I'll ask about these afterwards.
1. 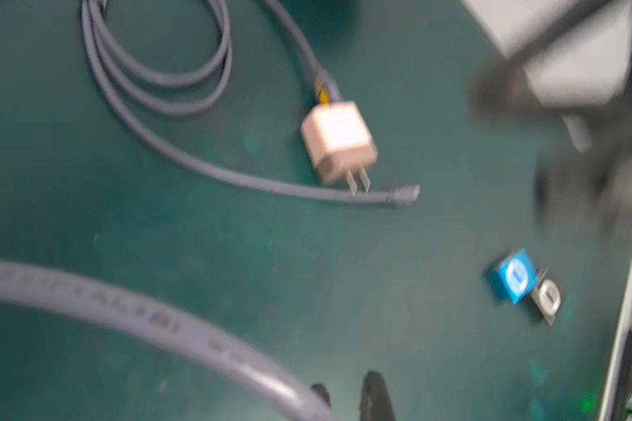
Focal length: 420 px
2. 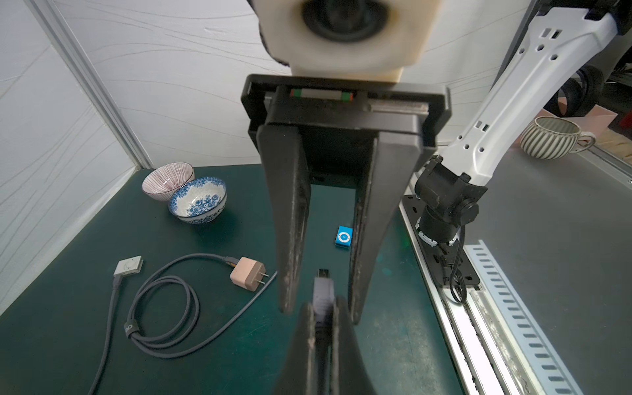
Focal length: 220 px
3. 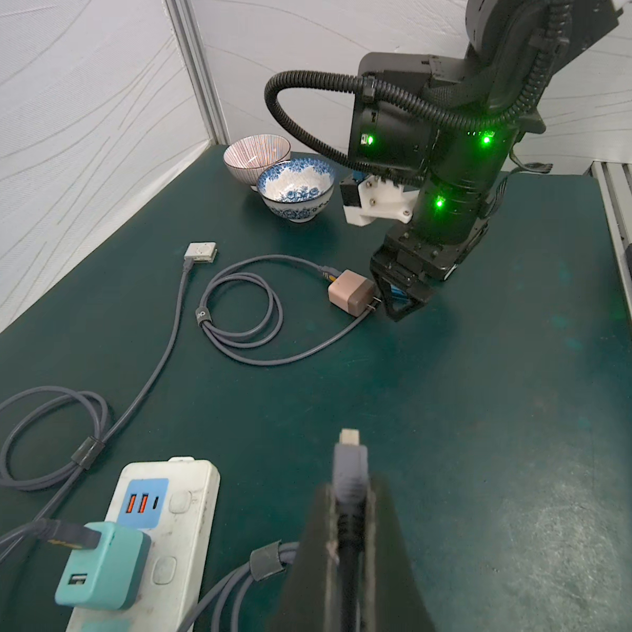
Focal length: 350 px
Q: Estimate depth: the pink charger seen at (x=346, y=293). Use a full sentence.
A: The pink charger seen at (x=346, y=293) lies at roughly 41.3 cm from the camera.
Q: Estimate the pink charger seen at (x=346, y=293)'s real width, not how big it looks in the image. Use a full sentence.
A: The width across the pink charger seen at (x=346, y=293) works out to 5.0 cm.
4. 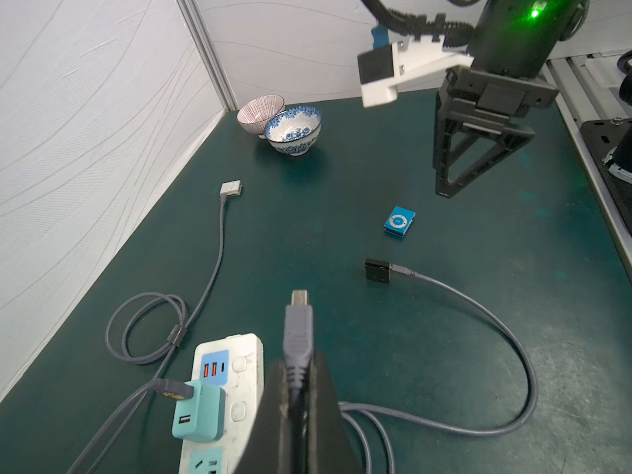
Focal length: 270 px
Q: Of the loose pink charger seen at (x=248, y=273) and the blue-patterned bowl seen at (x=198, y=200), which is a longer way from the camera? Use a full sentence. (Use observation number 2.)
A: As for the loose pink charger seen at (x=248, y=273) and the blue-patterned bowl seen at (x=198, y=200), the farther away is the blue-patterned bowl.
